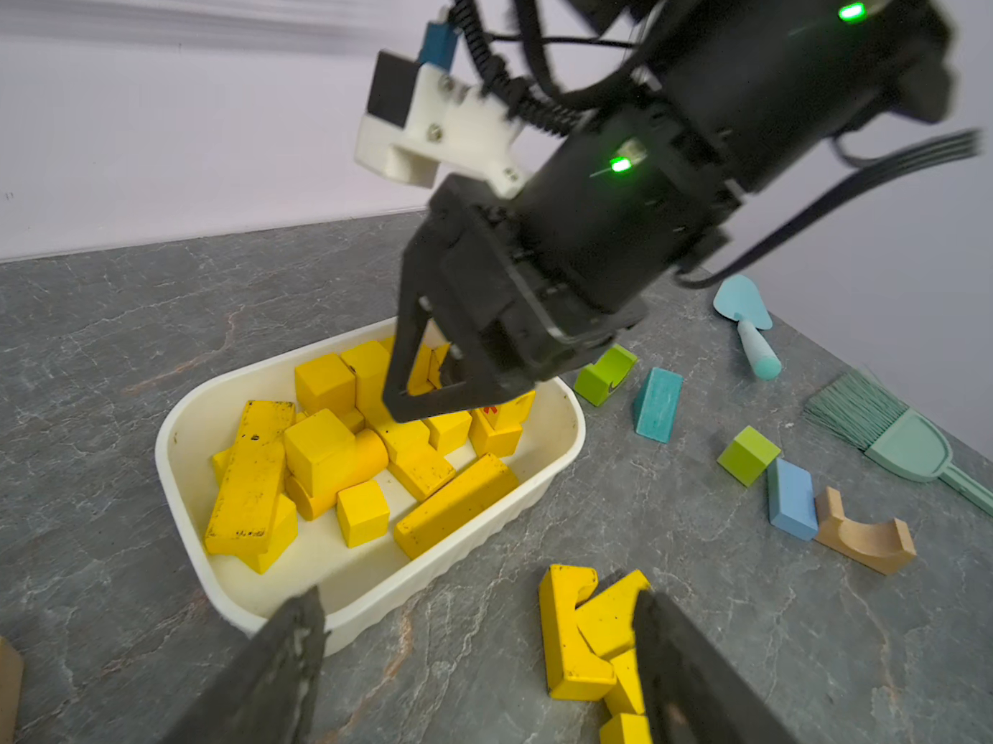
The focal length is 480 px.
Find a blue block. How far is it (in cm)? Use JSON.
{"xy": [788, 478], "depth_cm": 39.6}
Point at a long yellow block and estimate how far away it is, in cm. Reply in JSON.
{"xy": [486, 482], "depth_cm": 33.4}
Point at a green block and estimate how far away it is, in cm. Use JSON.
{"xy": [749, 455], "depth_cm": 39.3}
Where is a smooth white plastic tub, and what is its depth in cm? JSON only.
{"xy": [209, 410], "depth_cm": 29.4}
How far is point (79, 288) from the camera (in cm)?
42.7
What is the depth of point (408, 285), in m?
0.176
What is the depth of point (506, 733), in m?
0.250
